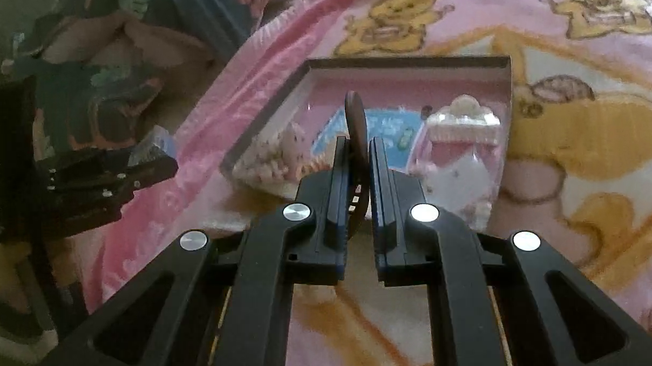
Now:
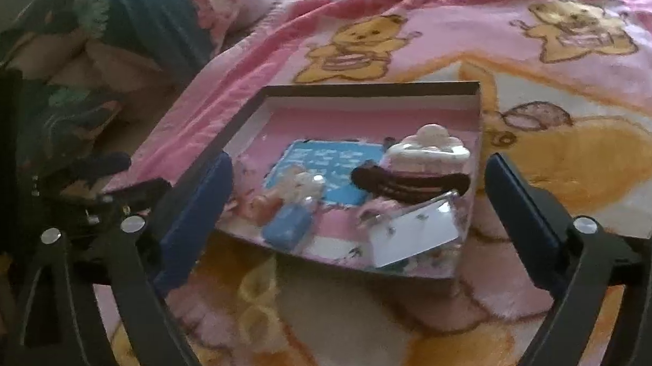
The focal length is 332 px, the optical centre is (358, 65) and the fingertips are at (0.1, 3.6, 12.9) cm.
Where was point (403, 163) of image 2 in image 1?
[440, 132]
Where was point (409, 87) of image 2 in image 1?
[445, 59]
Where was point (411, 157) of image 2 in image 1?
[447, 126]
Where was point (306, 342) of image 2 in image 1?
[352, 293]
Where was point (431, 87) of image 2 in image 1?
[465, 60]
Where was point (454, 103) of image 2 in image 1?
[486, 75]
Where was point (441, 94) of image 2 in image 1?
[474, 66]
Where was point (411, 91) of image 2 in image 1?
[446, 63]
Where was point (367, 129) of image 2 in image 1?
[406, 98]
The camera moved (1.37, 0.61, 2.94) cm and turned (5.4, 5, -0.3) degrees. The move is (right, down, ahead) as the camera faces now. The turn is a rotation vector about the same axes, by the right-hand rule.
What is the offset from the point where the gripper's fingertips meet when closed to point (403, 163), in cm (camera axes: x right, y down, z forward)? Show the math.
In image 1: (440, 132)
Lens distortion: small
Corrected for the turn = (440, 132) rotated by (-5.4, -5, 0.3) degrees = (411, 164)
Disparity in x = 411 - 403 = 8 px, too small to triangulate
Depth by eye ≈ 29.6 cm
Right of the camera ≈ 4.2 cm
Down from the camera ≈ 9.1 cm
Offset = (right, down, depth) - fingertips = (4.2, 9.1, 29.6) - (0.1, 3.6, 12.9) = (4.1, 5.5, 16.7) cm
Would closing now pinch that exact spot? no
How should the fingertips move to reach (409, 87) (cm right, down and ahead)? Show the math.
In image 1: (445, 59)
Lens distortion: small
Corrected for the turn = (445, 59) rotated by (-5.4, -5, 0.3) degrees = (415, 91)
Disparity in x = 415 - 409 = 6 px, too small to triangulate
Depth by eye ≈ 38.4 cm
Right of the camera = (x - centre x) × depth / focal length = (409 - 358) × 38.4 / 332 = 5.9 cm
Down from the camera = (y - centre y) × depth / focal length = (87 - 65) × 38.4 / 332 = 2.5 cm
Offset = (right, down, depth) - fingertips = (5.9, 2.5, 38.4) - (0.1, 3.6, 12.9) = (5.8, -1.1, 25.5) cm
Would closing now pinch that exact spot? no
